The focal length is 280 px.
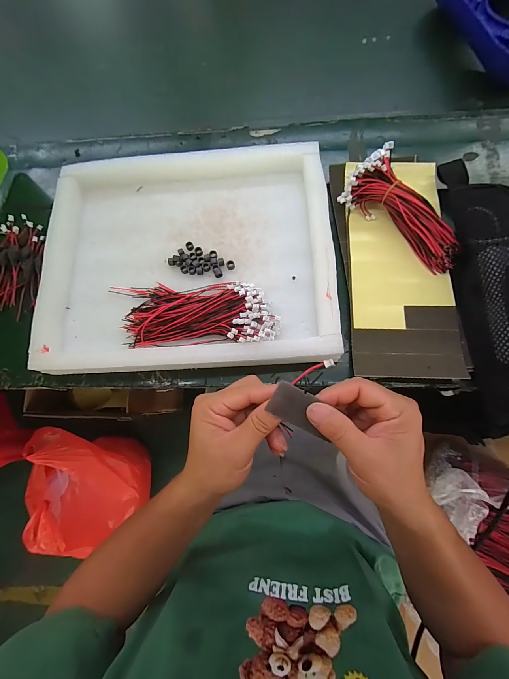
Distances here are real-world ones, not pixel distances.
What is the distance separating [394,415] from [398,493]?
54 mm

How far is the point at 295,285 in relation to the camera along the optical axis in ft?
1.145

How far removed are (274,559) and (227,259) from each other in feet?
1.151

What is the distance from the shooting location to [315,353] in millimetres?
306

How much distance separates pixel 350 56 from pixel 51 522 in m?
1.240

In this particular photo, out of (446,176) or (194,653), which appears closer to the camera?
(194,653)

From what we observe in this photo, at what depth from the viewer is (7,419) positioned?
0.927 meters

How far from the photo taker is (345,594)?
10.46 inches

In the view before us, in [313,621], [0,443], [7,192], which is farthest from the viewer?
[0,443]

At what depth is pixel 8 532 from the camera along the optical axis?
1005 mm

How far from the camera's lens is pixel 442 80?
505 millimetres

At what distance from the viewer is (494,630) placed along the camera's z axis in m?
0.234

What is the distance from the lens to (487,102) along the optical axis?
47.3cm

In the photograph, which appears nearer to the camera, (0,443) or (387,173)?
(387,173)

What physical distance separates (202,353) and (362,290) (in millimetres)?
211

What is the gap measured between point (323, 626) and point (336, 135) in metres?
0.579

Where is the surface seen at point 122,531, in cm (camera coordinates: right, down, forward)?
(-12.9, 18.7, 27.7)

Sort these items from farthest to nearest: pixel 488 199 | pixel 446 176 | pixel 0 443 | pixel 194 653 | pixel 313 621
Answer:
pixel 0 443 → pixel 446 176 → pixel 488 199 → pixel 313 621 → pixel 194 653

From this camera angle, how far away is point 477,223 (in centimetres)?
32.8

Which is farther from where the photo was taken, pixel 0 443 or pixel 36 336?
pixel 0 443

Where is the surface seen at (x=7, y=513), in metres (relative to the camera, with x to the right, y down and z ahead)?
(-0.898, 0.634, 1.029)

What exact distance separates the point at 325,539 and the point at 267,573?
77 mm

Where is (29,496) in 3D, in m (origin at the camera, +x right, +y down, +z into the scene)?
(-0.668, 0.464, 0.839)
